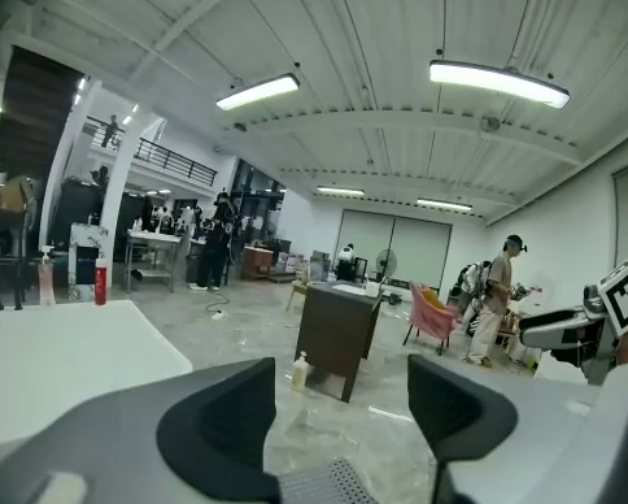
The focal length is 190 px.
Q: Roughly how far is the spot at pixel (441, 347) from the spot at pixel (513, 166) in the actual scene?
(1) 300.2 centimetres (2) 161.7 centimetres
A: 1
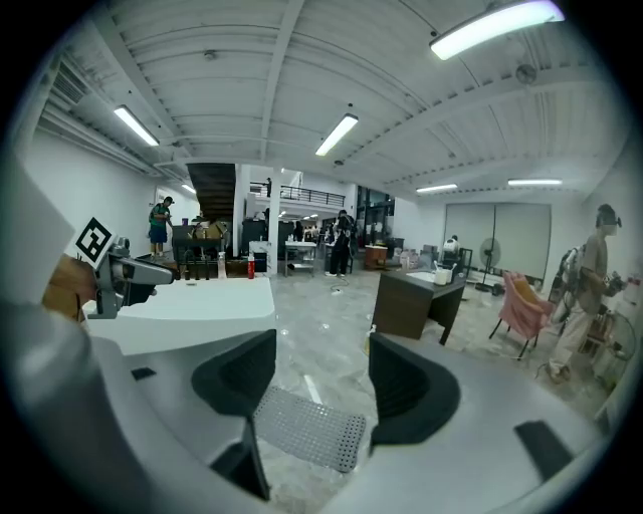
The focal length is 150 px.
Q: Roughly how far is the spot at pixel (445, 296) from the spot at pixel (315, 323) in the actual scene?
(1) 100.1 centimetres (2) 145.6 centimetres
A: 2
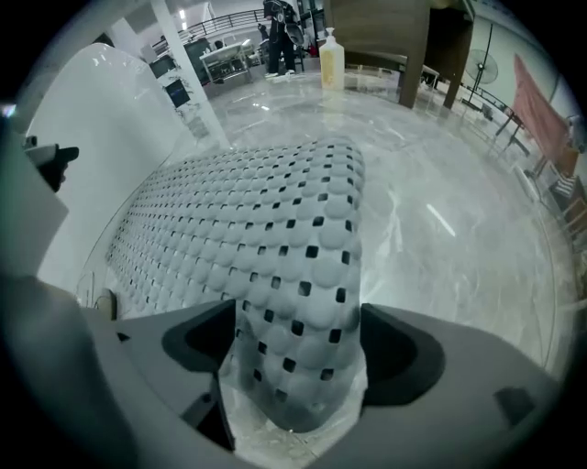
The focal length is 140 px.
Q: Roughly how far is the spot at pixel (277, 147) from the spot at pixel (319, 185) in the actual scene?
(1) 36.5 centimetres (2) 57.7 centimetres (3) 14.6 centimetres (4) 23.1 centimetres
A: 3
